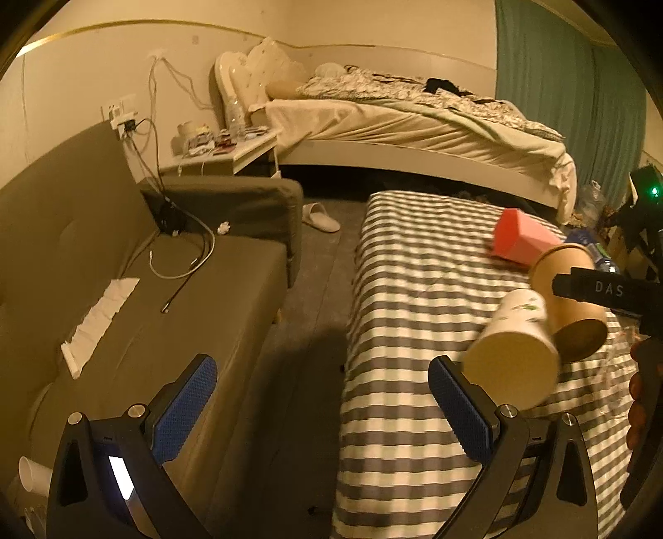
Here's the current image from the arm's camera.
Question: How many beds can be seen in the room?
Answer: There is one bed.

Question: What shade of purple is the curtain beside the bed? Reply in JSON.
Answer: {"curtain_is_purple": false, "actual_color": "blue-green"}

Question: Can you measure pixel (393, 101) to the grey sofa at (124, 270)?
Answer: 134.5 centimetres

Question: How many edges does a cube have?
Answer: A cube has twelve edges.

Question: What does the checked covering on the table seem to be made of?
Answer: It seems to be made of fabric.

